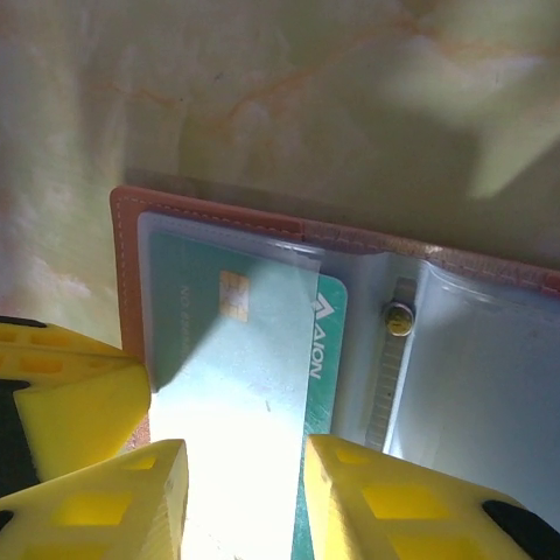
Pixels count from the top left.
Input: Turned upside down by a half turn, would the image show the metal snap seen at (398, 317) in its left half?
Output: Yes
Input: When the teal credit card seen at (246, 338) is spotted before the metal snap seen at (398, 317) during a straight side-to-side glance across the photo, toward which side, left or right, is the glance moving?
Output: Right
